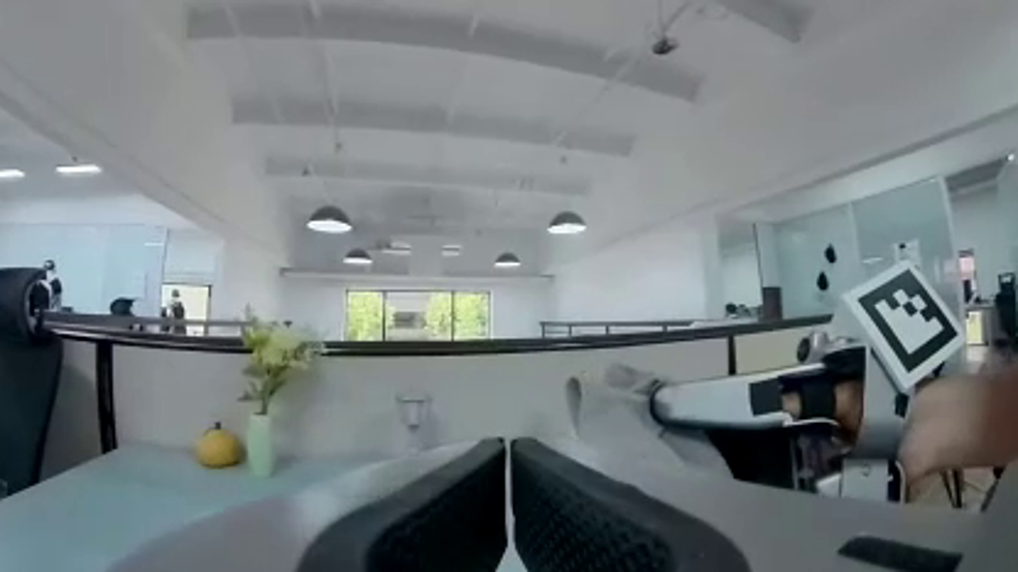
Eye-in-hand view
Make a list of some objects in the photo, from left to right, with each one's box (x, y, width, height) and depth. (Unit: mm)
1. yellow pumpkin: [194, 422, 51, 47]; 605 mm
2. yellow flower bouquet: [243, 309, 76, 106]; 657 mm
3. light green vase: [245, 415, 30, 61]; 604 mm

